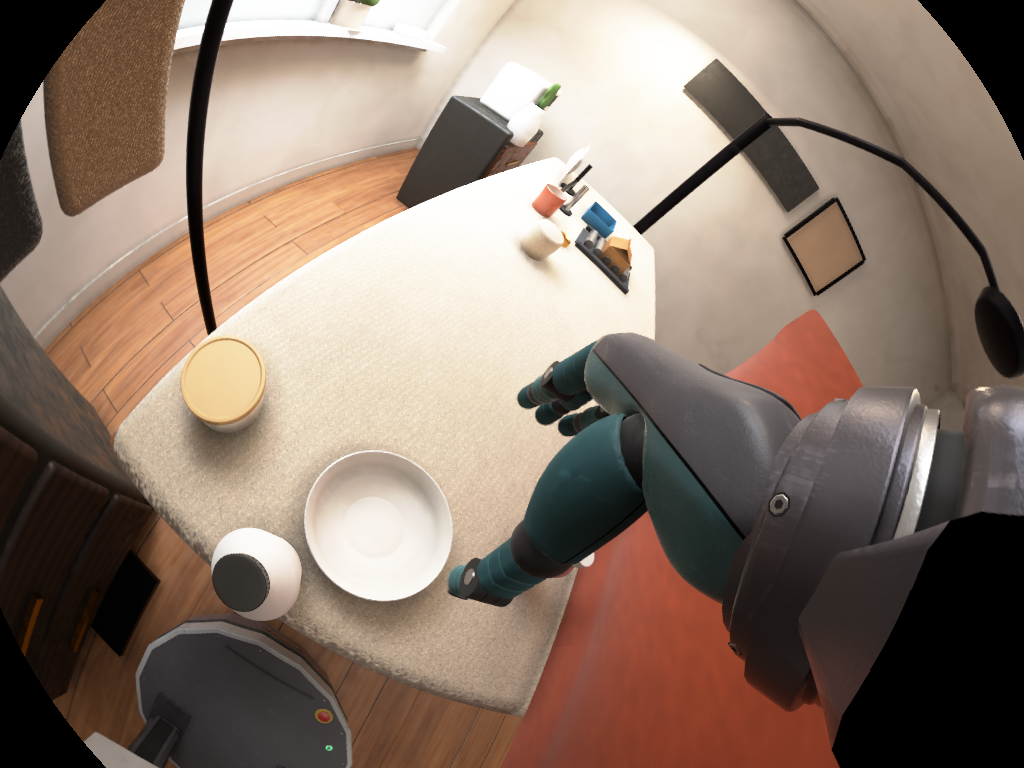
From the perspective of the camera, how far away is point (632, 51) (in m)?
1.338

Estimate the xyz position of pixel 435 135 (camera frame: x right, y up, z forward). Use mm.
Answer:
(-425, 1380, 1482)

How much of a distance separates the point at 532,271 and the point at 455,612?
77.8cm

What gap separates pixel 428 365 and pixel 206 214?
62.87 inches

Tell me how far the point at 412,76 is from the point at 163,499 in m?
2.457

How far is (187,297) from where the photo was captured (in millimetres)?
879

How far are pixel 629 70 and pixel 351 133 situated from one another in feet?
6.102

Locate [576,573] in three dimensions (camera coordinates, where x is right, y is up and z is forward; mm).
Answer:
(110, -323, 505)

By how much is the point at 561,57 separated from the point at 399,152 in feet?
4.713

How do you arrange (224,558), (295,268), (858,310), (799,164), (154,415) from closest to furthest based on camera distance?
(224,558) < (154,415) < (295,268) < (799,164) < (858,310)

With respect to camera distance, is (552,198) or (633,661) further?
(552,198)

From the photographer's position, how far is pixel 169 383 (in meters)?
0.276

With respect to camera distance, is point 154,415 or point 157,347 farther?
point 157,347

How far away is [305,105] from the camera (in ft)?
3.377

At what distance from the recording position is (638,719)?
21.0 cm

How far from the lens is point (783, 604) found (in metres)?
0.028

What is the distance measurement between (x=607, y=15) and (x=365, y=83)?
163.8 centimetres

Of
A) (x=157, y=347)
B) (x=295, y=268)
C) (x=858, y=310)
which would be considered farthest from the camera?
(x=858, y=310)

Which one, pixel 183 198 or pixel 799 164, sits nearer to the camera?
pixel 183 198

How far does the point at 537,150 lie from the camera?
2.086 meters

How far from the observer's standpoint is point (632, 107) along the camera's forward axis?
1.635 meters

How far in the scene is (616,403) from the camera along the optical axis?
0.317 feet

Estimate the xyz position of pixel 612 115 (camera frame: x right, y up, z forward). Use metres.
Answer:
(0.691, 1.845, 1.726)
